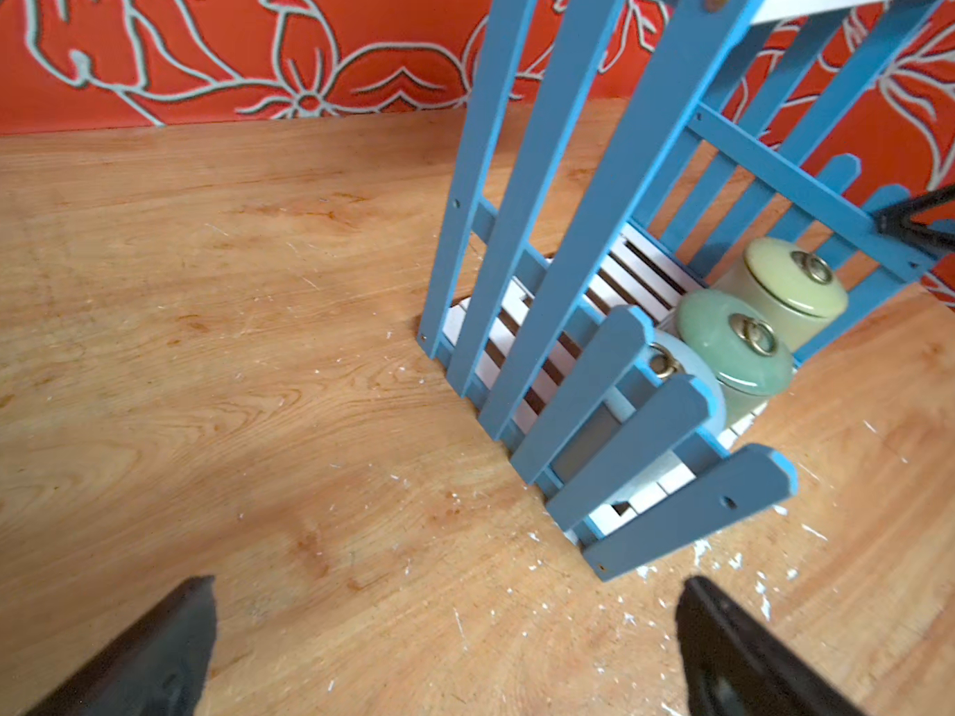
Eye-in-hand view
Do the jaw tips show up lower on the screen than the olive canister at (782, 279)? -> Yes.
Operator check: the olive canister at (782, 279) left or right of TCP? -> The answer is right.
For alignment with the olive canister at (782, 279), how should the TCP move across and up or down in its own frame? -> Move 25.0 centimetres right and 3.3 centimetres down.
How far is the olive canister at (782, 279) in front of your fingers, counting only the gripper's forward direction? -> Estimated 25.9 centimetres.
